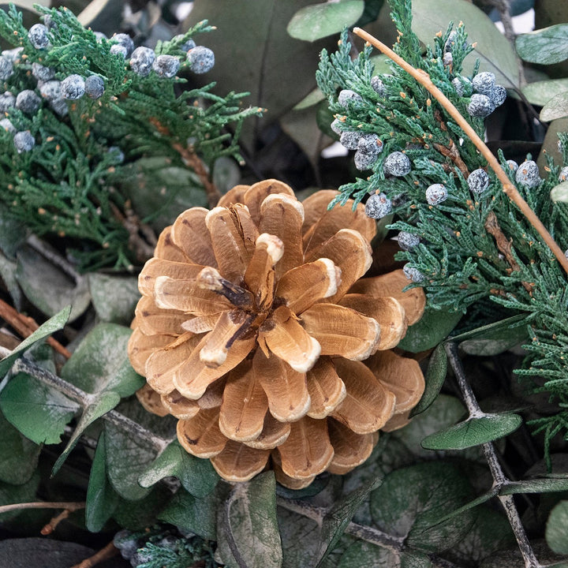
The pinecone at <275, 336> appears at a camera distance of 23.2 centimetres.
The estimated depth of the green eucalyptus leaf at <473, 431> from the camera is 23.5 centimetres.
The eucalyptus leaf at <99, 491> appears at a camera distance of 25.7 centimetres.
